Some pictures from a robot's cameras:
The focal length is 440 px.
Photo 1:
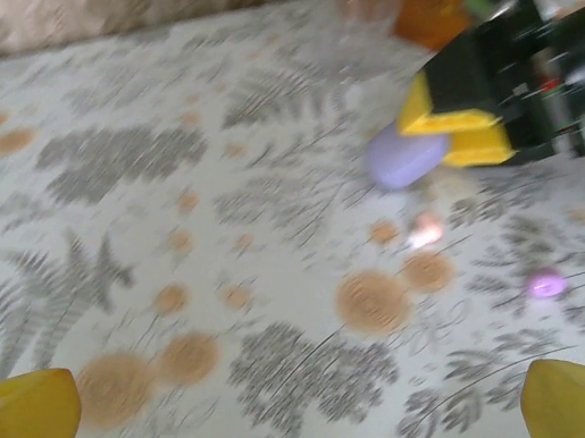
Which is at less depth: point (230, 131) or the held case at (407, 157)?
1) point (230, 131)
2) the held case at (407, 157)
2) the held case at (407, 157)
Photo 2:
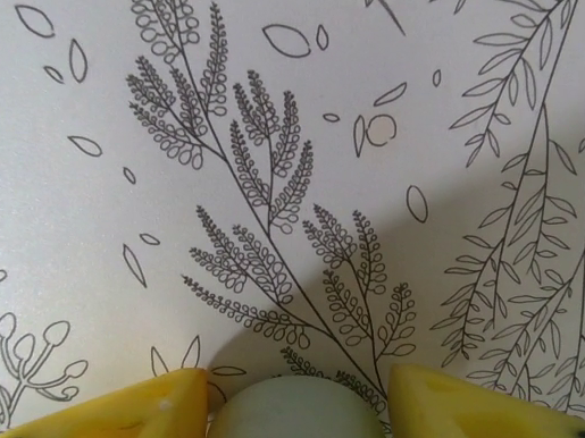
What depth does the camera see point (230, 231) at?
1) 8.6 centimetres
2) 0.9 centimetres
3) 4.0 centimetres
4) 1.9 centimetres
1) 8.6 centimetres
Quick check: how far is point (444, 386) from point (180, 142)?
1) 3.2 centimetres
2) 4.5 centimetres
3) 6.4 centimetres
3) 6.4 centimetres
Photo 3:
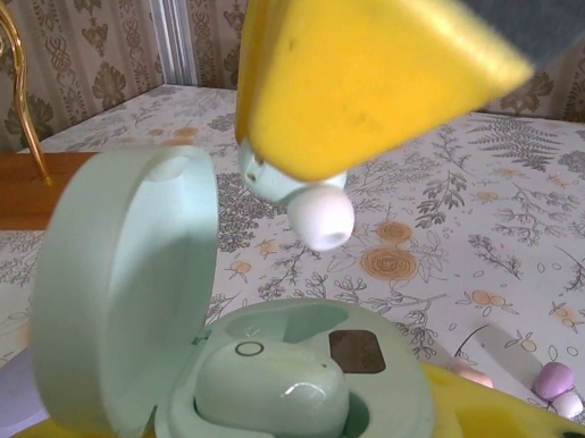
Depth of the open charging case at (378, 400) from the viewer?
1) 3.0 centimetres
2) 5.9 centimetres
2) 5.9 centimetres
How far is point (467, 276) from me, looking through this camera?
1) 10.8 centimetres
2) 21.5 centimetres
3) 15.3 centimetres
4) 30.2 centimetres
4) 30.2 centimetres
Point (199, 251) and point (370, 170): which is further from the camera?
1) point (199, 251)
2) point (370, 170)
2) point (370, 170)
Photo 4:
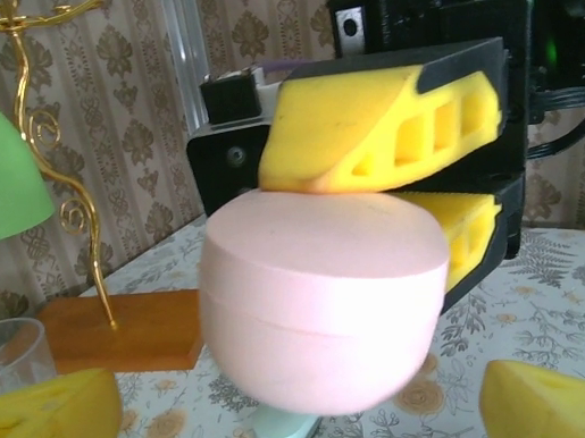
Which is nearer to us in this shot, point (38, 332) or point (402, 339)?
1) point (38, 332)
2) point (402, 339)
2) point (402, 339)
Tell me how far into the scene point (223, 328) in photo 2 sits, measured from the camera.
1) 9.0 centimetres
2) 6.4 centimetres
1) 9.0 centimetres
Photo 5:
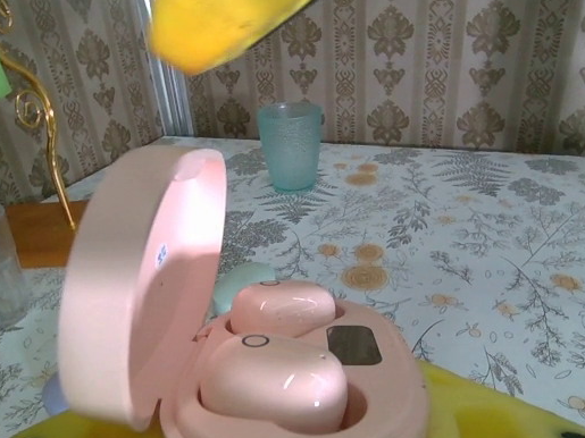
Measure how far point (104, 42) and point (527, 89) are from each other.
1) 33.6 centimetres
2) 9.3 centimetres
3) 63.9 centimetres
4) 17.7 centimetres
3) 63.9 centimetres
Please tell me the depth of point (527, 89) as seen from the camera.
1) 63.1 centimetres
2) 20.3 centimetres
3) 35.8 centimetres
1) 63.1 centimetres
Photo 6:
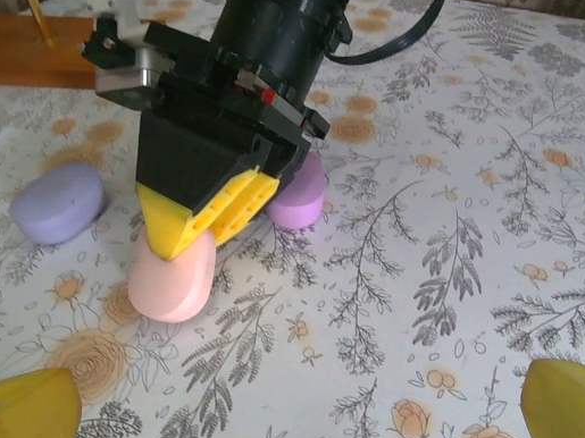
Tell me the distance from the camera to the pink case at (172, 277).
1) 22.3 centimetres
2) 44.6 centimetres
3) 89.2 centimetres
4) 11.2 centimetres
1) 22.3 centimetres
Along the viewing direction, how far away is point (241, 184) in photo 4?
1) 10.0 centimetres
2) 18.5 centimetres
2) 18.5 centimetres
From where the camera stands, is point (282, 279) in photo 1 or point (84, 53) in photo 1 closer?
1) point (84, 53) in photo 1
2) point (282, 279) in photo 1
2) point (282, 279) in photo 1
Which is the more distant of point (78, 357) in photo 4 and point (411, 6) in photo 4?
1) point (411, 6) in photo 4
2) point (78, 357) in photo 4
2) point (78, 357) in photo 4
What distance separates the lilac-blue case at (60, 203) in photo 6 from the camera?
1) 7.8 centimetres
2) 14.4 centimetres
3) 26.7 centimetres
3) 26.7 centimetres
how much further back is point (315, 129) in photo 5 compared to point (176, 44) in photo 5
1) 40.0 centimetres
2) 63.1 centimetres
1) 40.0 centimetres
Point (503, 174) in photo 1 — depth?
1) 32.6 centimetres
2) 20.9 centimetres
1) 32.6 centimetres
